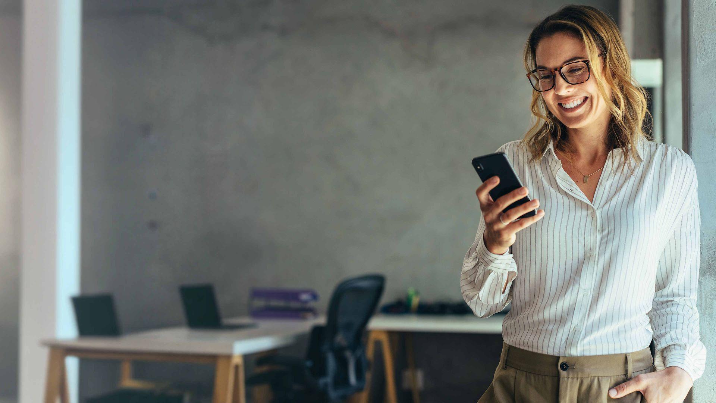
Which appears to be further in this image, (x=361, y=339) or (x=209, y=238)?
(x=209, y=238)

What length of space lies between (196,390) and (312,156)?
2.15m

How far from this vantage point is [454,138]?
4.98 meters

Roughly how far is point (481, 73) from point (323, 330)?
243 cm

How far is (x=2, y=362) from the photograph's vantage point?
5.52 metres

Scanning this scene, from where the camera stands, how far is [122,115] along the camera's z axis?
18.5ft

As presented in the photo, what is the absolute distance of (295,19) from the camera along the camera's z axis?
536 cm

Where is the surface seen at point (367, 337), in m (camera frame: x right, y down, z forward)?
(0.08, 1.04, 4.93)

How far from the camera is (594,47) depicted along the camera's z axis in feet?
3.70

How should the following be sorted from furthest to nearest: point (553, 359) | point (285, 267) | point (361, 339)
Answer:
point (285, 267) > point (361, 339) > point (553, 359)

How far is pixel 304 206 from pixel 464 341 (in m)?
1.65

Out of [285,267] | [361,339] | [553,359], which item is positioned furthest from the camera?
[285,267]

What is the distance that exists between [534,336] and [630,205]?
28 cm

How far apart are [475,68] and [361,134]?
1.03m

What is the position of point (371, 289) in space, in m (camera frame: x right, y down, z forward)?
(0.08, 0.52, 3.83)

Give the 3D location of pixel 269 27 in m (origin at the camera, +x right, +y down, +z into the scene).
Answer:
(-0.75, -1.47, 5.41)

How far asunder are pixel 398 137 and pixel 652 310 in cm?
399

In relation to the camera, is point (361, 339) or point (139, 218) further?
point (139, 218)

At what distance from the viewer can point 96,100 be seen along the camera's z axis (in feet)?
18.8

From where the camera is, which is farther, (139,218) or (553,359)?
(139,218)

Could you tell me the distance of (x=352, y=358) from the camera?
12.6ft

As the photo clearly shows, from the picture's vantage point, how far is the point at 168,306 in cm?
545

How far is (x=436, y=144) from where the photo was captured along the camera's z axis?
5.02 metres
